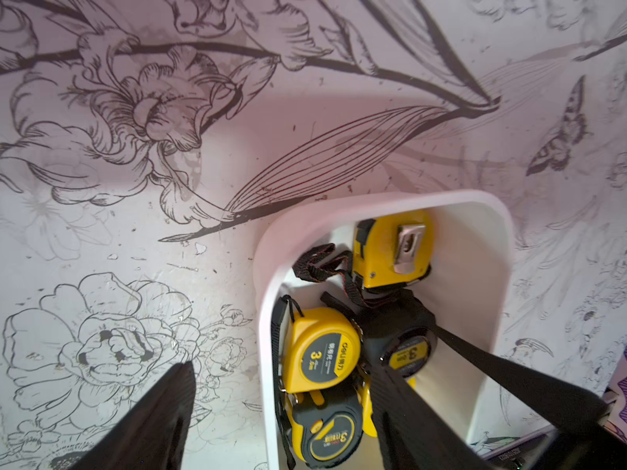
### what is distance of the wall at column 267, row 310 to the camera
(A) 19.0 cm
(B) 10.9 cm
B

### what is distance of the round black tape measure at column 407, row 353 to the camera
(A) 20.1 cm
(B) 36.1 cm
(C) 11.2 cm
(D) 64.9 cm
A

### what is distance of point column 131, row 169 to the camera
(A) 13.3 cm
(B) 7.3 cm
A

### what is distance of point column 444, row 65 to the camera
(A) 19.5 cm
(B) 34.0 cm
A

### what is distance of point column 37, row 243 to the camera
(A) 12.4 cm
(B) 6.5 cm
A

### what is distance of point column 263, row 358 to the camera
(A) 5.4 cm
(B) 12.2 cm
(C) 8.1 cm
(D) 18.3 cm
B

